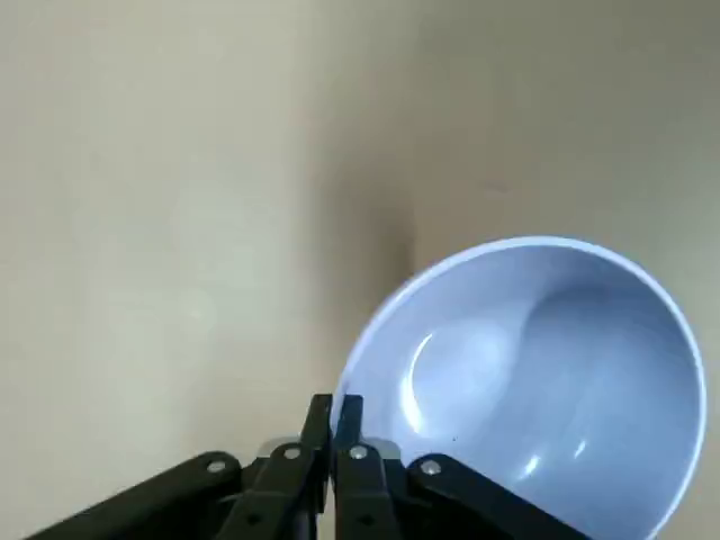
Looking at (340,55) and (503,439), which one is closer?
(503,439)

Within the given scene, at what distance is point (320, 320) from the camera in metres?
0.268

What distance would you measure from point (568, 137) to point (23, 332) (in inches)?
13.59

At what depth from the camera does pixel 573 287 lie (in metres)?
0.167

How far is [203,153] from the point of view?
243 mm

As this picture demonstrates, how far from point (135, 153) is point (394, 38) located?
6.09 inches

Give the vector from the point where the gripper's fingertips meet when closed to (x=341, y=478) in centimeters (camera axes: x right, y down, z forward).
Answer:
(0.4, -0.5, -5.8)

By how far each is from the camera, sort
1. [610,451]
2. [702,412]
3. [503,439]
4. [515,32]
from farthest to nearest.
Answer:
[515,32] > [503,439] > [610,451] > [702,412]

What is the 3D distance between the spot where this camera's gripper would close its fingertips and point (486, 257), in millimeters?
79

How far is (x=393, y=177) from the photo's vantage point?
0.244 meters

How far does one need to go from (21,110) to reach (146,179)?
75 mm

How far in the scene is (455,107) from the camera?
0.233 meters

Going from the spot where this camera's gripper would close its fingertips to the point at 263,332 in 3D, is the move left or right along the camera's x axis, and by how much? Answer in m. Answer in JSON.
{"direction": "left", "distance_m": 0.052}

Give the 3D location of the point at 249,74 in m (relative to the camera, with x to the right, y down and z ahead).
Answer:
(-0.060, -0.107, 0.231)

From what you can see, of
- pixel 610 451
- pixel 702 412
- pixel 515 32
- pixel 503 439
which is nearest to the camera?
pixel 702 412

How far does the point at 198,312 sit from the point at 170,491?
184 mm

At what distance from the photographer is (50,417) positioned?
289 mm

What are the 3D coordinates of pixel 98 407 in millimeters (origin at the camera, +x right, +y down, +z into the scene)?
(-174, 87, 286)

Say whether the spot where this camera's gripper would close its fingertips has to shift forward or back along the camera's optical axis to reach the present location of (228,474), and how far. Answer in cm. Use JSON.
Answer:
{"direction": "back", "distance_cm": 5.3}

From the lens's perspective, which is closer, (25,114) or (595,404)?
(595,404)

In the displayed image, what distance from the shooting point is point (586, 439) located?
0.600ft

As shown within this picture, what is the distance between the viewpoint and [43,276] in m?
0.262

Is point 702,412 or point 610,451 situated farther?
point 610,451

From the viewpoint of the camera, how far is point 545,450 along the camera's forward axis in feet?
0.626

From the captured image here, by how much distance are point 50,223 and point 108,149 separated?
5.8cm

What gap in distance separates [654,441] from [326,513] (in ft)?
0.726

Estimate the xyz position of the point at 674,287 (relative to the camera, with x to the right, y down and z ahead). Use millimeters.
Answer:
(186, 7, 257)
